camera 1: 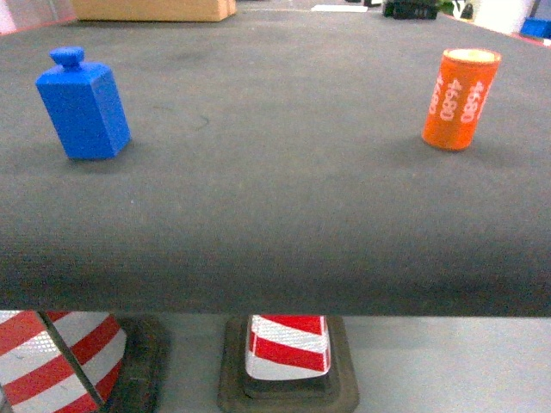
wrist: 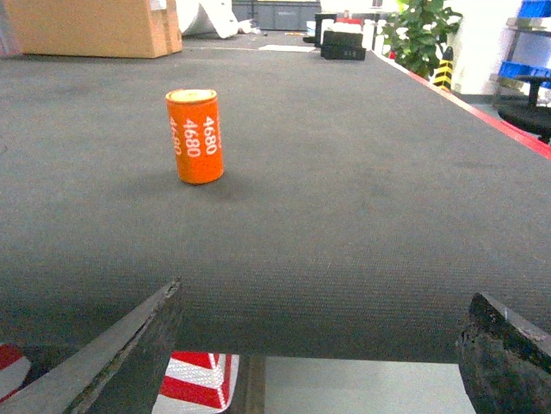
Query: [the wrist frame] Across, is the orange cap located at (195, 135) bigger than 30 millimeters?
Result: Yes.
